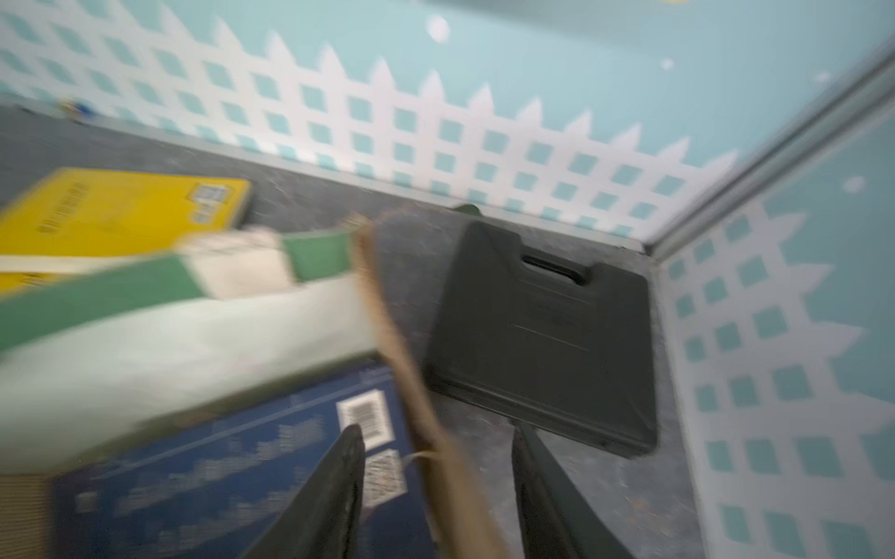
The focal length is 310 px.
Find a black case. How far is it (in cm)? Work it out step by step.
Pixel: (542, 342)
Edge pixels: (441, 301), (653, 373)
Apparent span = √((653 − 441)² + (373 − 301)²) = 224 px
Actual span ≈ 23.0 cm
Distance = focal length × actual span ÷ apparent span = 310 × 23.0 ÷ 224 = 31.8 cm
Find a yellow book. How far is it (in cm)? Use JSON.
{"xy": [88, 212], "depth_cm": 36.2}
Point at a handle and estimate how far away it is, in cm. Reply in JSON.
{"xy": [557, 264], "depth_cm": 39.4}
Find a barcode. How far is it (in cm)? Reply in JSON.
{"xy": [365, 410], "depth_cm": 22.9}
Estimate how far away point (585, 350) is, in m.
0.324
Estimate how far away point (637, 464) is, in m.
0.343
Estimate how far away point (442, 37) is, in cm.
32.7
